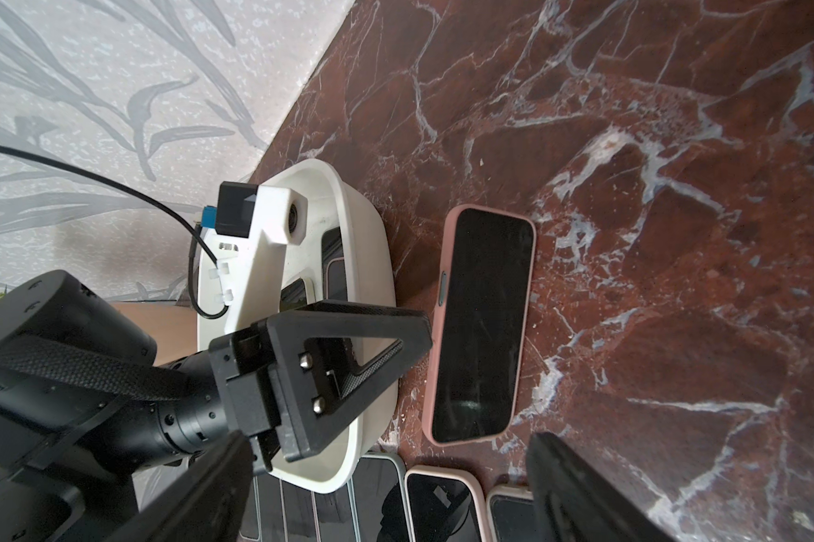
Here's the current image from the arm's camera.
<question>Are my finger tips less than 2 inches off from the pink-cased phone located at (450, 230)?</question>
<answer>No</answer>
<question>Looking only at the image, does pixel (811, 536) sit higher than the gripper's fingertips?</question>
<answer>No</answer>
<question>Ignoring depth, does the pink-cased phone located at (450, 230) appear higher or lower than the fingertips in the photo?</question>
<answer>Higher</answer>
